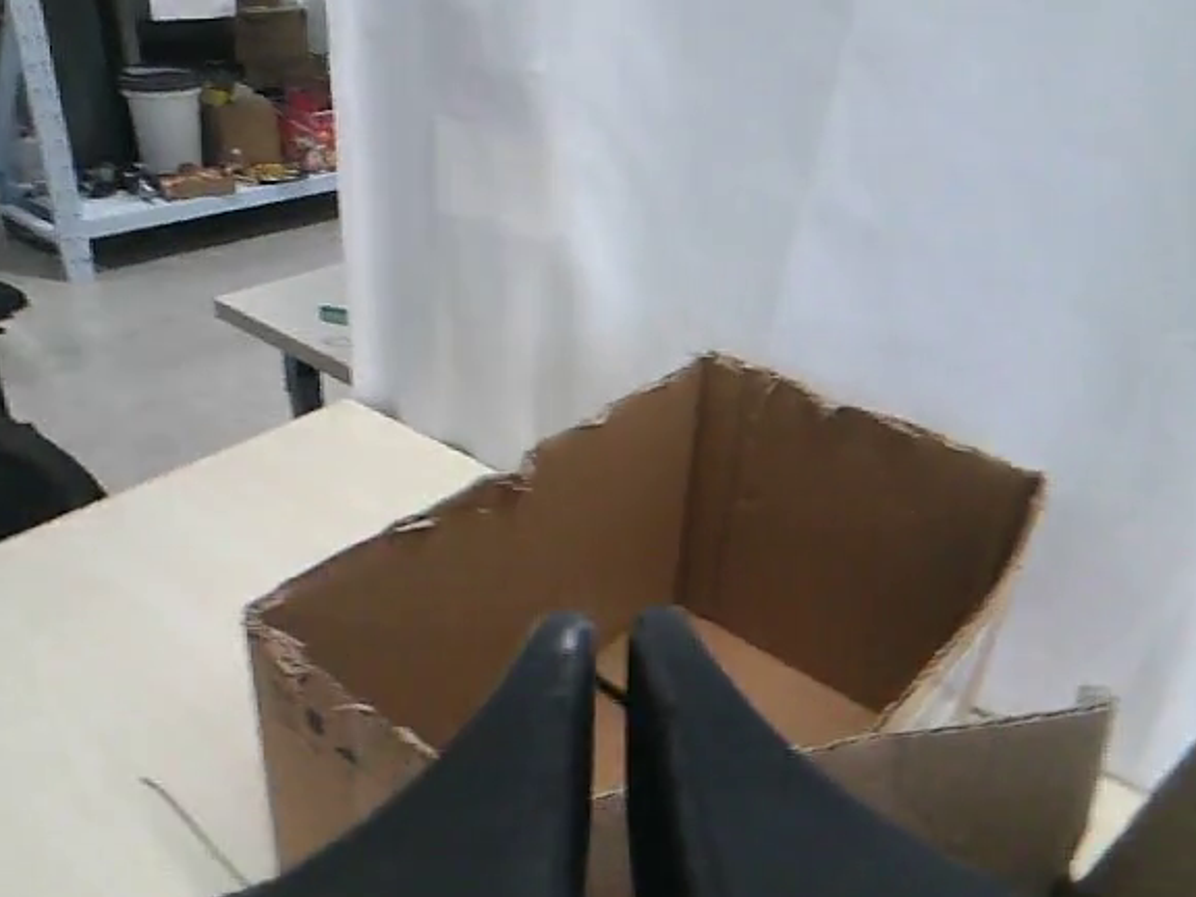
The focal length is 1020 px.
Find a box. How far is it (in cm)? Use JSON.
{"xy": [839, 547], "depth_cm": 62.3}
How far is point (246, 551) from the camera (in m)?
0.799
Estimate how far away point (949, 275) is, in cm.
54.2
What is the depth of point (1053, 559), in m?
0.563
